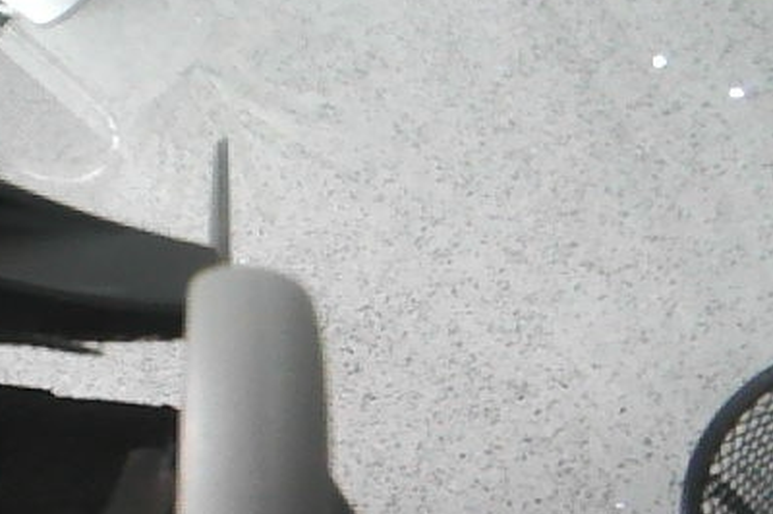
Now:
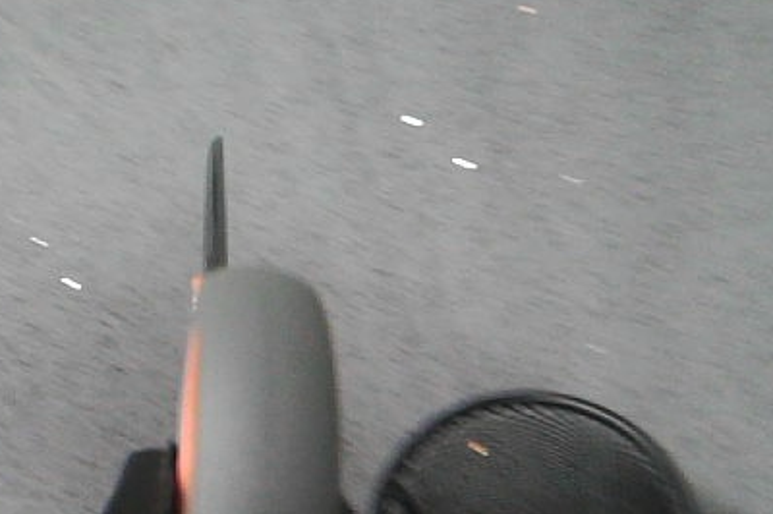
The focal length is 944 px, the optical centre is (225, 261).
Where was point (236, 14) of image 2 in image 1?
[437, 3]
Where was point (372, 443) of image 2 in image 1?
[682, 440]
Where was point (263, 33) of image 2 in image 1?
[469, 14]
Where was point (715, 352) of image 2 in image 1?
out of view
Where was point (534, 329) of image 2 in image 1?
out of view
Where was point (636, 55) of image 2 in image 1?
out of view
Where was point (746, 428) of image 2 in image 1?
out of view
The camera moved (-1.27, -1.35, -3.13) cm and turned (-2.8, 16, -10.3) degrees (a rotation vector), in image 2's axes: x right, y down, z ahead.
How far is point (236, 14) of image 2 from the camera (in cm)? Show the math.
Same point in image 1: (437, 3)
Lens distortion: small
With the camera's turn undone = (437, 3) rotated by (2.8, -16, 10.3) degrees = (218, -21)
Shift in y = -21 − 14 = -35 px
Pixels from centre = -21 − 261 = -282 px
Depth = (focal length × move down − pixels from centre × move ahead) ÷ shift = (944 × (-1.35) − (-282) × (-3.13)) ÷ (-35) = (-1274.4 − 882.66) ÷ (-35) = -2157.06 ÷ (-35) = 61.6 cm
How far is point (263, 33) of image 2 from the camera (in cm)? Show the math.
Same point in image 1: (469, 14)
Lens distortion: small
With the camera's turn undone = (469, 14) rotated by (2.8, -16, 10.3) degrees = (246, -2)
Shift in y = -2 − 33 = -35 px
Pixels from centre = -2 − 261 = -263 px
Depth = (focal length × move down − pixels from centre × move ahead) ÷ shift = (944 × (-1.35) − (-263) × (-3.13)) ÷ (-35) = (-1274.4 − 823.19) ÷ (-35) = -2097.59 ÷ (-35) = 59.9 cm
